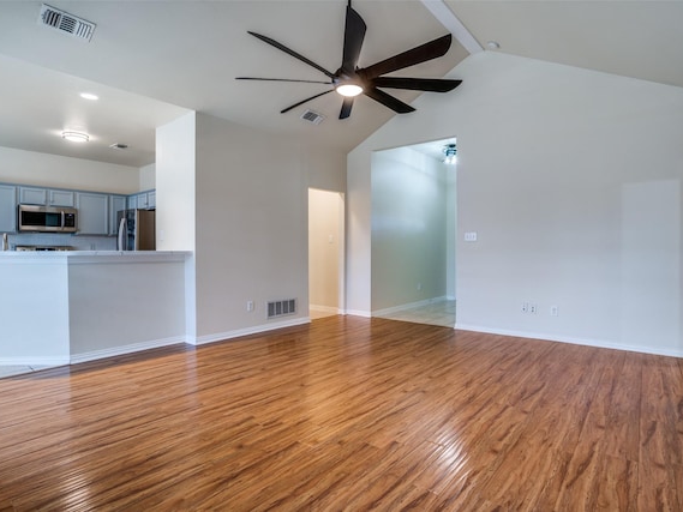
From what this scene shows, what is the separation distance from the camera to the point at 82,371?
363 centimetres

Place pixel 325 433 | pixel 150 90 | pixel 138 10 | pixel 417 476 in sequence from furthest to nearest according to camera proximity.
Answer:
pixel 150 90, pixel 138 10, pixel 325 433, pixel 417 476

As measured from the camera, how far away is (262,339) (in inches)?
192

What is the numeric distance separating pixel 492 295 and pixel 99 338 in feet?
15.4

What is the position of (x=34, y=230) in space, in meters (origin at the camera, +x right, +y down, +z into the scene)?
(-4.77, -0.39, 6.08)

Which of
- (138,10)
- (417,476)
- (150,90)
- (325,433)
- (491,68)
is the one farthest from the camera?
(491,68)

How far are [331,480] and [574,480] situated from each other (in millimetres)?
1204

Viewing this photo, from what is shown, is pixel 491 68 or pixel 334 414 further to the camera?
pixel 491 68

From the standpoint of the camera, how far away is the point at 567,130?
4.58 m

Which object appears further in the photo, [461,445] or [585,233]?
[585,233]

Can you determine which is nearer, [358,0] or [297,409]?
[297,409]

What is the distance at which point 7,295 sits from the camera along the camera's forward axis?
3.77m

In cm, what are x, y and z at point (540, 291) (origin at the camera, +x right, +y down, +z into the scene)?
(251, 45, 480)

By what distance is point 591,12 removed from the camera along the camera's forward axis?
10.2 ft

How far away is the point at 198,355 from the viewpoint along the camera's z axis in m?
4.16

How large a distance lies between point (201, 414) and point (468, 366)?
2449 mm

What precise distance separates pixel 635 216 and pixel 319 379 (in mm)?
3839

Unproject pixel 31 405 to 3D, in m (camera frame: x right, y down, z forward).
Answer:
(-2.25, 1.09, 2.84)

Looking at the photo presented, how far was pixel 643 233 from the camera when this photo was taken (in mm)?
4152

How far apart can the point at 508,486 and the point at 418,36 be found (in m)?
4.31

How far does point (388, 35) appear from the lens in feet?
13.6

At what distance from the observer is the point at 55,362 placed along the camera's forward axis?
3802 millimetres

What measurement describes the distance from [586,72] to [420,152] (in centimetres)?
336
